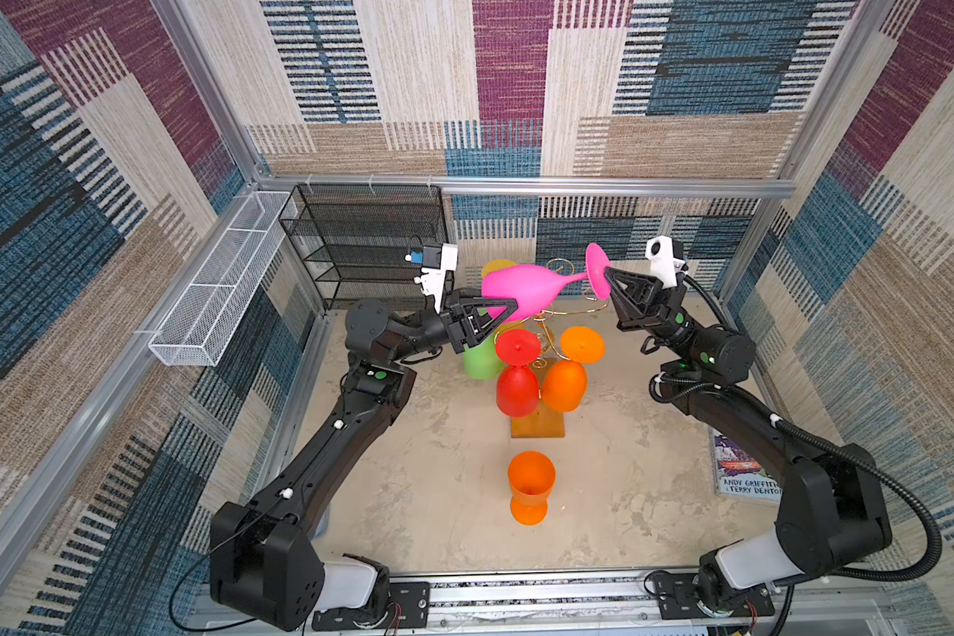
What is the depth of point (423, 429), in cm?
97.7
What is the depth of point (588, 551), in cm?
81.0
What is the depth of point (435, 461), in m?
0.934
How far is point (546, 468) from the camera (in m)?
0.749
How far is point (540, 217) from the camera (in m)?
1.075
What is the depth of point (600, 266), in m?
0.577
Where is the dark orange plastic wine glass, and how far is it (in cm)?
(531, 476), 79.6 cm
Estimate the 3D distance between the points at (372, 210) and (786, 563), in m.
1.041
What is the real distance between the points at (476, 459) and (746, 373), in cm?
57.4
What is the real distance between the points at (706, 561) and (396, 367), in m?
0.589
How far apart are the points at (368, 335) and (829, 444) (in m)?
0.549
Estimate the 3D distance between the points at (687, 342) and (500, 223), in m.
0.631
